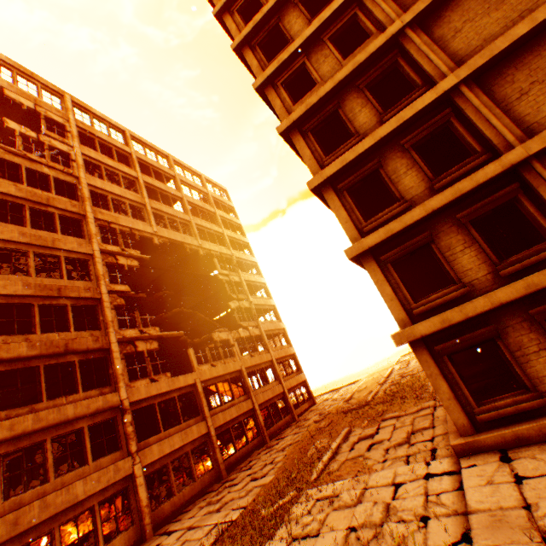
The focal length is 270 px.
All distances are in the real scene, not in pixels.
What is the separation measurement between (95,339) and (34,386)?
6.51 meters

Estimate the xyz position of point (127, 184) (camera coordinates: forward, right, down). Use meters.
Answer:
(22.75, -12.12, -7.36)

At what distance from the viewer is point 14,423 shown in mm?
10359

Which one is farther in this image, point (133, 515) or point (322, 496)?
point (133, 515)

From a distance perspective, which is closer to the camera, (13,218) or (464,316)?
(464,316)

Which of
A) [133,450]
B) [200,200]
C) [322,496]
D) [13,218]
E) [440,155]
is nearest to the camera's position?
[322,496]

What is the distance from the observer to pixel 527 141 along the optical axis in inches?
286

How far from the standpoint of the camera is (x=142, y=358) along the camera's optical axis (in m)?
20.3

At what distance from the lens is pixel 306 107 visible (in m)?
10.8

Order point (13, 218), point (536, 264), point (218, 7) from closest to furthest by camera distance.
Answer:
point (536, 264) → point (218, 7) → point (13, 218)

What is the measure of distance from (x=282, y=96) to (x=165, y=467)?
28.5 m

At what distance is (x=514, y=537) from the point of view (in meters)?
4.31

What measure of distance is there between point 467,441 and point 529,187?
7005mm

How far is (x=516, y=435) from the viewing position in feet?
21.9

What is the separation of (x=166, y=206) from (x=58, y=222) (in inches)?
406

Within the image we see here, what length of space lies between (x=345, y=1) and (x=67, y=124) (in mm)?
20778

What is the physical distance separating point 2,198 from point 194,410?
23754mm

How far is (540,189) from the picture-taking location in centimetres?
716

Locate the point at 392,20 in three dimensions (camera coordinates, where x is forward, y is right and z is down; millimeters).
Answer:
(9695, 4227, -8953)

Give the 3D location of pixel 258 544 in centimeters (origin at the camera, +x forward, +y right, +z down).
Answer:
(696, -38, 692)

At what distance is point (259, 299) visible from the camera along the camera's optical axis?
3050cm

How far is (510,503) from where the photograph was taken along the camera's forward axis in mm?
4980

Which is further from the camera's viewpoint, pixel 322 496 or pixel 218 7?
pixel 218 7
